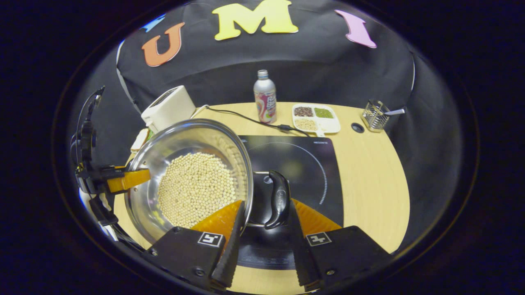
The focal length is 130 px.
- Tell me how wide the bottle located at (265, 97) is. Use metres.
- ~0.064 metres.
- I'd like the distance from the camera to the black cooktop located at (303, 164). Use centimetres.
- ~28.2 centimetres.
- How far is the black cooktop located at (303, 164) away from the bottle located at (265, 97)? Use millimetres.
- ~239 millimetres.
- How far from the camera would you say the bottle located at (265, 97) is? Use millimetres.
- ~357 millimetres.
